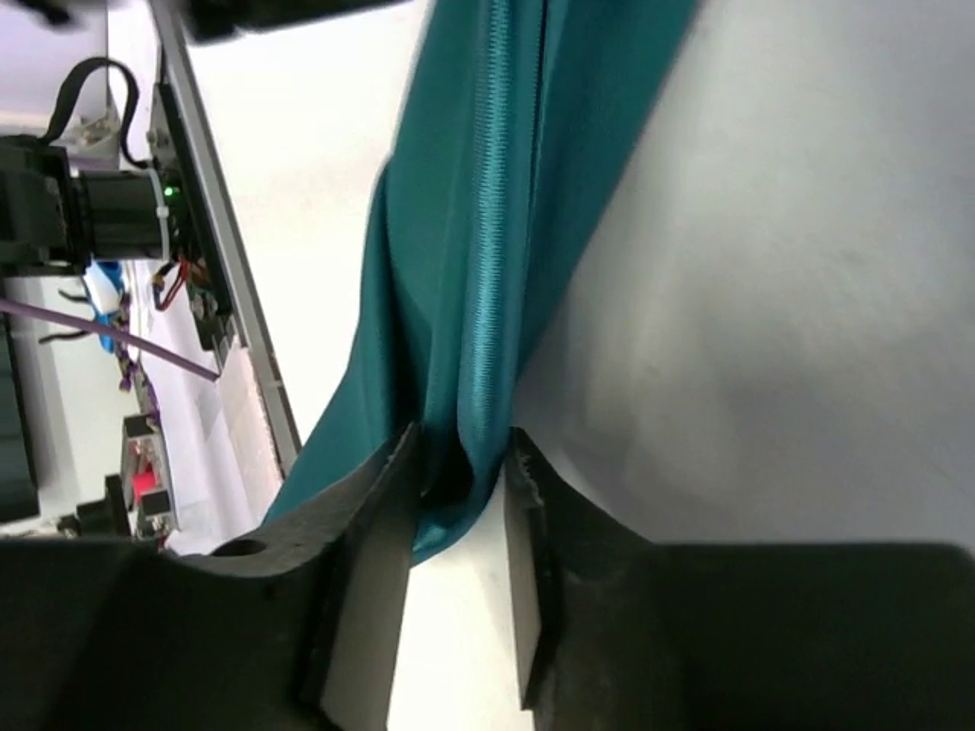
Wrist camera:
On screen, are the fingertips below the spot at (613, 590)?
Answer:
no
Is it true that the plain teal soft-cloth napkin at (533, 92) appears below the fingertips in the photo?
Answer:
no
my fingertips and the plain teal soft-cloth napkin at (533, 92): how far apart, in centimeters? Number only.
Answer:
8.1
